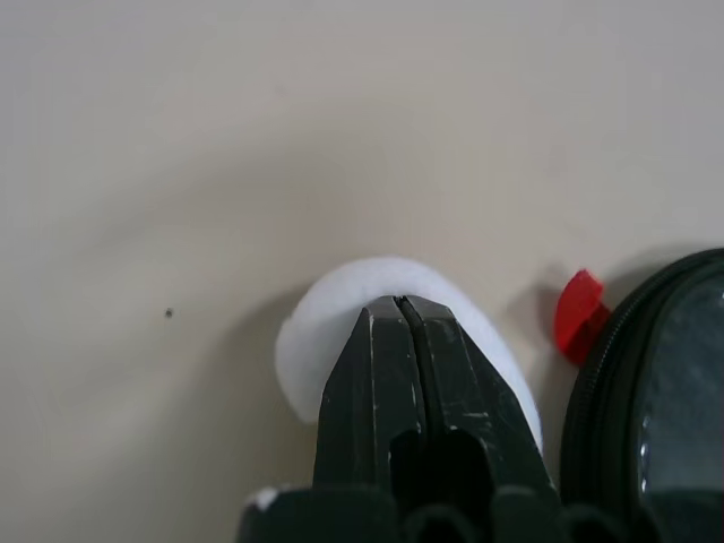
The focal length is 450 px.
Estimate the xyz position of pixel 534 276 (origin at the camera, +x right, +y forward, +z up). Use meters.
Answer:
(0.054, 0.139, -0.001)

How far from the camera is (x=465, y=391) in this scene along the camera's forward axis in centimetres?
6.4

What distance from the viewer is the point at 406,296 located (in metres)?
0.100

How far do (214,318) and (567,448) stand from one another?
102 mm

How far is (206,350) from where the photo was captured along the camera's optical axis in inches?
4.56

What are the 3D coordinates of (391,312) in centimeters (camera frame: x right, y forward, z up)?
(0.6, 8.4, -0.7)

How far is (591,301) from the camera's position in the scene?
13.4 centimetres

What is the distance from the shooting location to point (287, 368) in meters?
0.106

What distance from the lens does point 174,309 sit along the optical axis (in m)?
0.122

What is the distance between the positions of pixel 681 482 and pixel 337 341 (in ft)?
0.318

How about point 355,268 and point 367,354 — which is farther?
point 355,268

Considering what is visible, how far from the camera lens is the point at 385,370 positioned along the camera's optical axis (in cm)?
6.6

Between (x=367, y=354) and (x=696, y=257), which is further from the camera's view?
(x=696, y=257)

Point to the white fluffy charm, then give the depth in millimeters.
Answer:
(338, 327), 96 millimeters

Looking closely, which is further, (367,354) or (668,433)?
(668,433)

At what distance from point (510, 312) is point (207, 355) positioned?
0.284 ft

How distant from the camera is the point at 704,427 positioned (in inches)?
4.70
